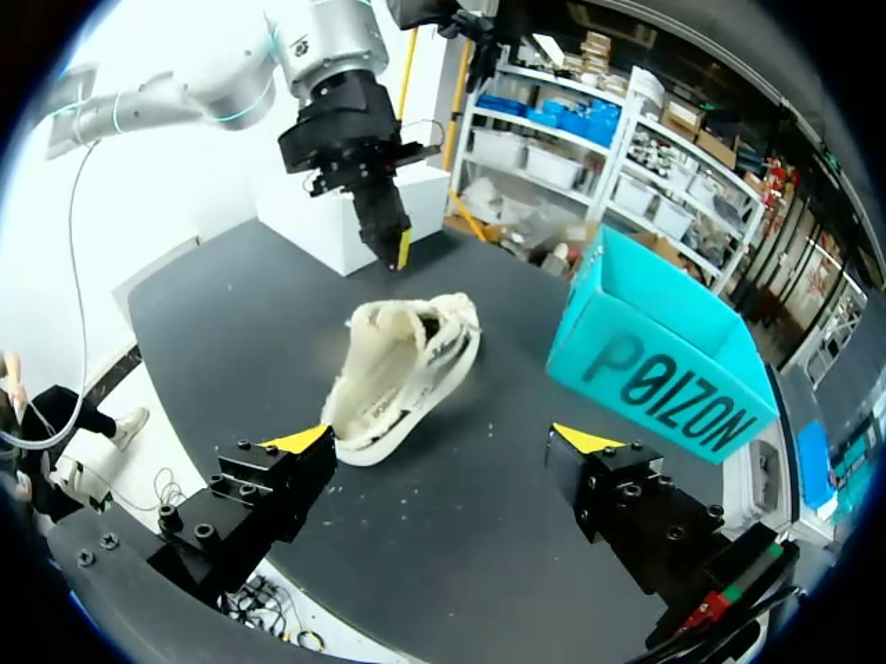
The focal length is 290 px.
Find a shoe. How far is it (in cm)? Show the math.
Position in the image: (429, 363)
Endpoints: (349, 325), (432, 408)
Apparent size = √((432 - 349)² + (408 - 325)²) = 117 px
Real size ≈ 11.9 cm
Distance = focal length × real size / apparent size = 290 × 11.9 / 117 = 29.5 cm
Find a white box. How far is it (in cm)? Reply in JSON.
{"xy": [672, 217], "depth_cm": 149.0}
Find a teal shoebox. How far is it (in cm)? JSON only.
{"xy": [651, 345], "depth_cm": 28.6}
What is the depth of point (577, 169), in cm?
172.3
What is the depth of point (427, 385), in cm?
28.7
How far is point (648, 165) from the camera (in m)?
1.414
